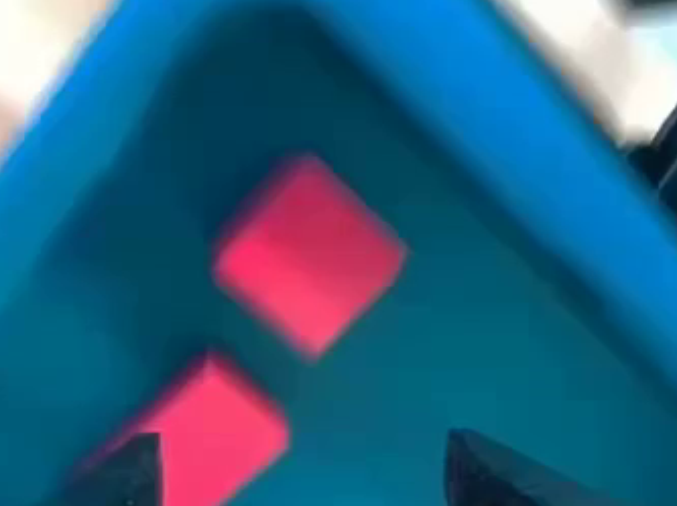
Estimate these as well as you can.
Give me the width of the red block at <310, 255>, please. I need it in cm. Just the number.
3.3
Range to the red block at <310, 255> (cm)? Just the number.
14.0
